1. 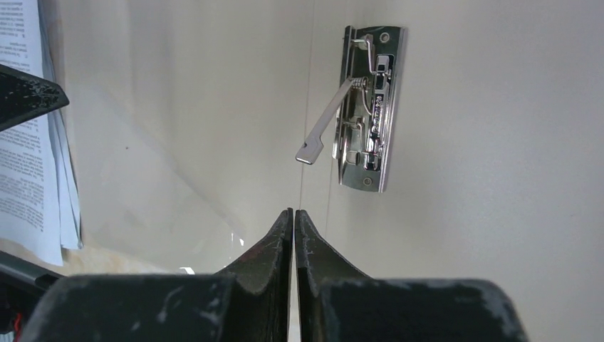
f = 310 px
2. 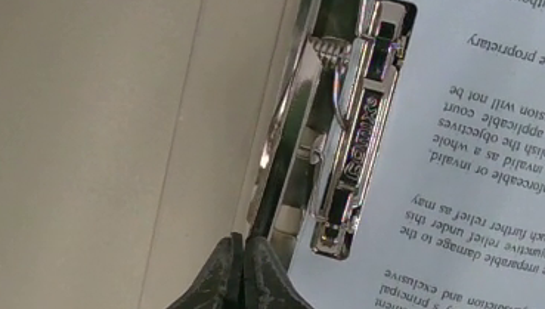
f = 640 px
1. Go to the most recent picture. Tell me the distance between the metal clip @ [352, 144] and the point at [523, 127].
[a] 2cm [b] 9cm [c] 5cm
[c] 5cm
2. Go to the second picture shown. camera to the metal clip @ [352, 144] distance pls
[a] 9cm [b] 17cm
[b] 17cm
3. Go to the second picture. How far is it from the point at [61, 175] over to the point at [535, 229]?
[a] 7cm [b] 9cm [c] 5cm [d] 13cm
[d] 13cm
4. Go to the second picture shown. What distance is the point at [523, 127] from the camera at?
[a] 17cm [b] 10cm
[a] 17cm
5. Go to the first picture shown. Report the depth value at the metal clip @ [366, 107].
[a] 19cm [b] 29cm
[a] 19cm
